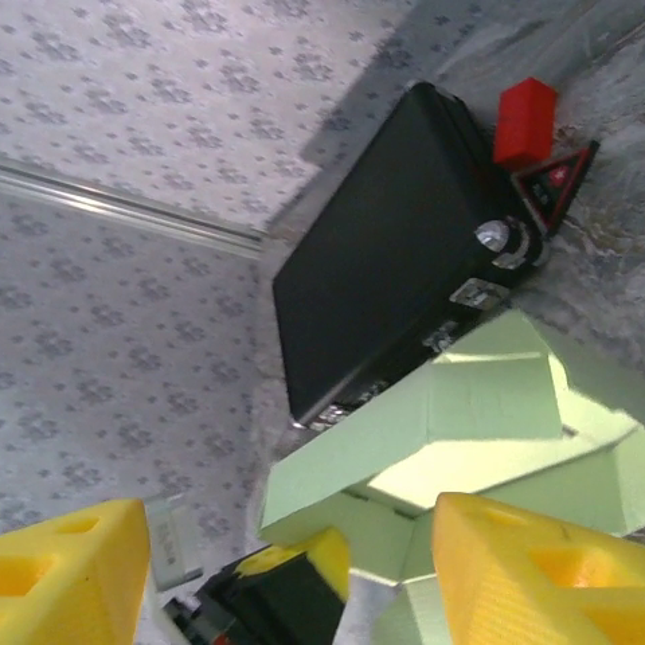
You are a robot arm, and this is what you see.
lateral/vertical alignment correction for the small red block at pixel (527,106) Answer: Shift it 18.1 centimetres right and 5.2 centimetres up.
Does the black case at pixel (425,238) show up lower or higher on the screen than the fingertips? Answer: The black case at pixel (425,238) is higher in the picture.
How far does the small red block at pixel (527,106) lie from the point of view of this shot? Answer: Roughly 38.8 centimetres from the viewpoint.
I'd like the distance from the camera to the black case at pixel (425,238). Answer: Approximately 40.7 centimetres.
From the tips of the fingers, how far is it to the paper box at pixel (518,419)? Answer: The fingertips are 11.6 centimetres from the paper box at pixel (518,419).
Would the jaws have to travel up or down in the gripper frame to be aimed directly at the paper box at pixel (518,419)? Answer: In the gripper frame, pointing straight at the paper box at pixel (518,419) requires the gripper to move down.
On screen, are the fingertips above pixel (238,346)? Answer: No.
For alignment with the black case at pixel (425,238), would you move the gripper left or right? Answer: Right!
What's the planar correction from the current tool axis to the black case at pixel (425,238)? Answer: Aligning the claw with the black case at pixel (425,238) in the end effector's frame takes 10.9 centimetres right and 4.2 centimetres down.
